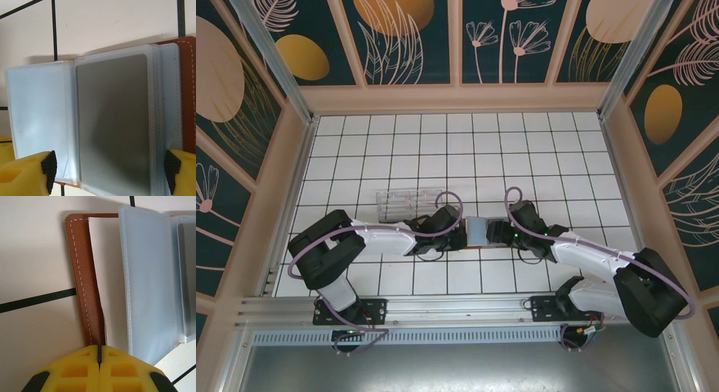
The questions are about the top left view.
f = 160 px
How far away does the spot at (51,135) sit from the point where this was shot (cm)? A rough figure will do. 12 cm
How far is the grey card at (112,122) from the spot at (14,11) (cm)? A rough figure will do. 16 cm
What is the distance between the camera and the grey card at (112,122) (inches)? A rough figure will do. 4 in
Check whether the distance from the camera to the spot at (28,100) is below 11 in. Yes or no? Yes
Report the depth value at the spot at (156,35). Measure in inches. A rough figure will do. 4 in
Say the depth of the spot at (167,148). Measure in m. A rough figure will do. 0.09 m
